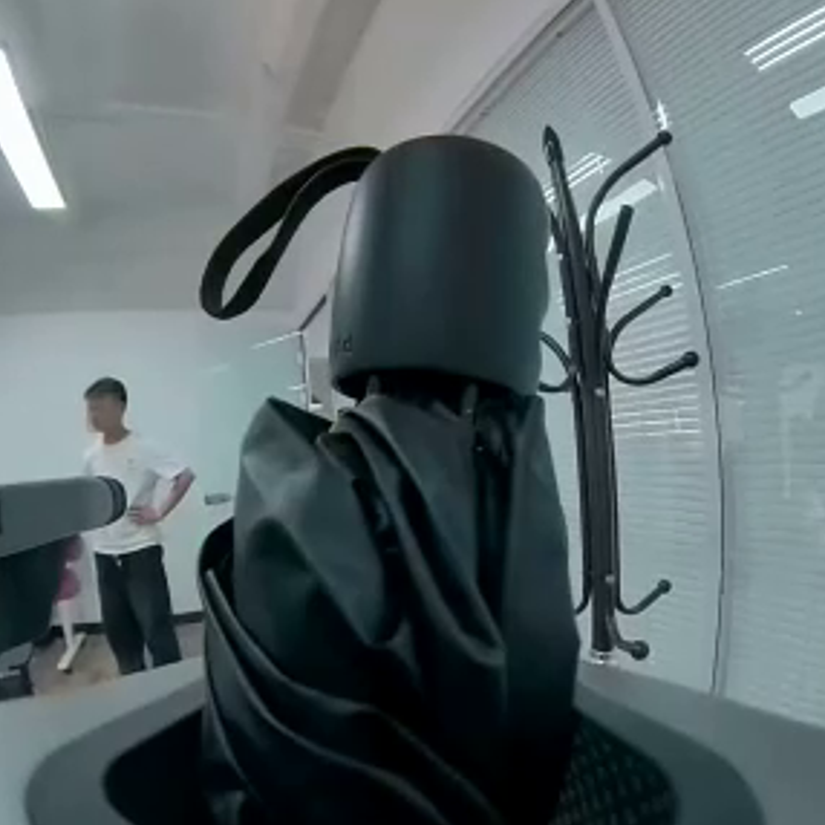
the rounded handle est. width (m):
0.049
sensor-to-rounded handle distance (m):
0.089
